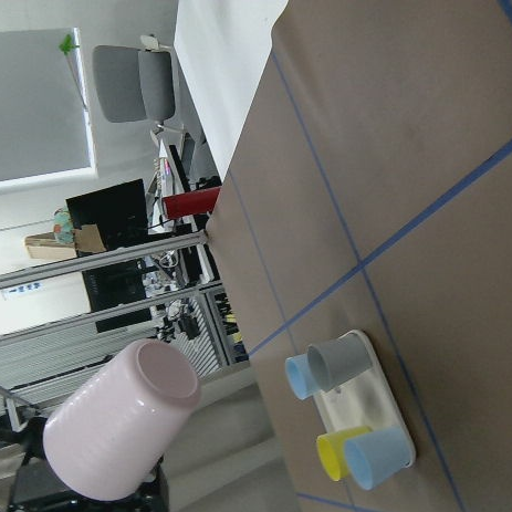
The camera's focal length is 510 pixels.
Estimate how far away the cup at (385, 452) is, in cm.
79.6
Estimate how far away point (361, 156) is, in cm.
69.4
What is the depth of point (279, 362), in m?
1.236
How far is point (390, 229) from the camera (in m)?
0.672
